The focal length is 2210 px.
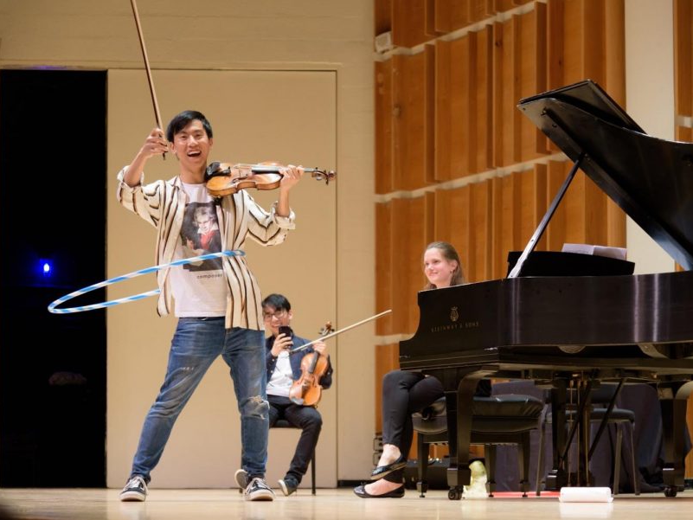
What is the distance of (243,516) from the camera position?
19.1ft

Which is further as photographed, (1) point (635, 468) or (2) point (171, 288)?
(1) point (635, 468)

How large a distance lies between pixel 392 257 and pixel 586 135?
27.9 ft

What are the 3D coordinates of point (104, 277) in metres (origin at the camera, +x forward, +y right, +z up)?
(17.17, -1.88, -0.13)

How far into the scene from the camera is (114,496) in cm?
1066

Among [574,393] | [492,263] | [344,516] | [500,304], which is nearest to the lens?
[344,516]

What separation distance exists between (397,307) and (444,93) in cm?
166

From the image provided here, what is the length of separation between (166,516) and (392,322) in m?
10.7

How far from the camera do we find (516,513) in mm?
6150

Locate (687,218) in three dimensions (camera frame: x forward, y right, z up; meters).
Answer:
(8.05, 1.24, 0.15)

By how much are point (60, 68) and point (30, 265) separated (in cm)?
166

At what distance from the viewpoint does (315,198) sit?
56.1 ft

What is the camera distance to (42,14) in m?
17.1

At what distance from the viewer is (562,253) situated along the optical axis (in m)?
8.16

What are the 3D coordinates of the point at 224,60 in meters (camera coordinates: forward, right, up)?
(17.16, -0.95, 1.55)

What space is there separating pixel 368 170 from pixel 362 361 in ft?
4.93

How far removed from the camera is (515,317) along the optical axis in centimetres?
754

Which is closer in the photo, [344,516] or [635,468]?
[344,516]

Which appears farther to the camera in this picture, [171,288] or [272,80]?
[272,80]

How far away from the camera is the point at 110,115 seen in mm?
16886

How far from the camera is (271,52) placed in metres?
17.2

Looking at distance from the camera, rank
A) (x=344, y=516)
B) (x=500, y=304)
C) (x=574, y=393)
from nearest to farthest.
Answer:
1. (x=344, y=516)
2. (x=500, y=304)
3. (x=574, y=393)

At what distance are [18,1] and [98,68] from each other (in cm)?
81
